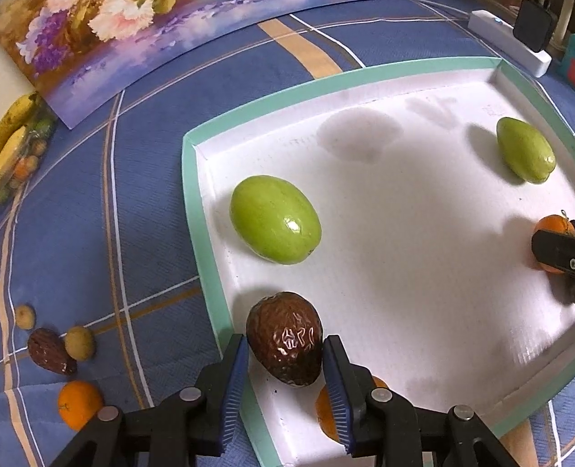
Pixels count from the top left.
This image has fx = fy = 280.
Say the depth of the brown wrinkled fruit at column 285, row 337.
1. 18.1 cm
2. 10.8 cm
2
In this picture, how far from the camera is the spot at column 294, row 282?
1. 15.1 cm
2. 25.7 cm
1
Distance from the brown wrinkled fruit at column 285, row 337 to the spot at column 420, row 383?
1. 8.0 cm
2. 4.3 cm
1
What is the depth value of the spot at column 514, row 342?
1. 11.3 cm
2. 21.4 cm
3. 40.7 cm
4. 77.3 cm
1
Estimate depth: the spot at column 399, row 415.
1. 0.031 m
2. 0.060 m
2
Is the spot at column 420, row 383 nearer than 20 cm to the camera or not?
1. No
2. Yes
2
